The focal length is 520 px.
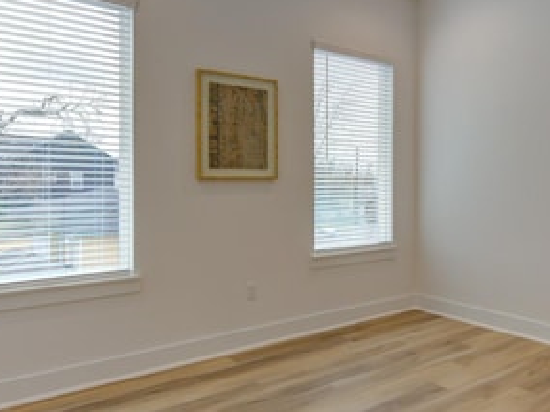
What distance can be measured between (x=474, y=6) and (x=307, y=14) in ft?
4.76

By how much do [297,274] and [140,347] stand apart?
48.7 inches

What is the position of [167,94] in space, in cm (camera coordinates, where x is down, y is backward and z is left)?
(-73, -350, 66)

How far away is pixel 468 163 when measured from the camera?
4.26m

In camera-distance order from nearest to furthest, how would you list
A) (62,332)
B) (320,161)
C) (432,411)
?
(432,411) < (62,332) < (320,161)

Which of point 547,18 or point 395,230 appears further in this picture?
point 395,230

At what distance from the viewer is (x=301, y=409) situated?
286 centimetres

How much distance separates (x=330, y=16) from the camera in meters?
4.18

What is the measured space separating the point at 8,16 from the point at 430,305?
381 cm

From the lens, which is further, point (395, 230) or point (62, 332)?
point (395, 230)

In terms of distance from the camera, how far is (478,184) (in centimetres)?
418

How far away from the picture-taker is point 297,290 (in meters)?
4.14

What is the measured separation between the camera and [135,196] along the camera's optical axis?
343cm

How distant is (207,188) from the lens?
145 inches

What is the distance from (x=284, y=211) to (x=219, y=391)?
1.42 metres

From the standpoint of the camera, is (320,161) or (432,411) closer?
(432,411)

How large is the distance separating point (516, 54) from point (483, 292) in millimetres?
1978

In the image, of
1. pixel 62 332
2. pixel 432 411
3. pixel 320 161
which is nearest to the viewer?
pixel 432 411

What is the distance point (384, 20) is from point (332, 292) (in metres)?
2.45

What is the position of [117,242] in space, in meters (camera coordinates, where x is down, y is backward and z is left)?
(0.21, -3.44, 0.92)

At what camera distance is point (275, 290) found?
13.2ft

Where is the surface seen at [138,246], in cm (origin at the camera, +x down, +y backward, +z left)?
(24, -346, 81)

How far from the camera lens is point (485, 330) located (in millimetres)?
4007
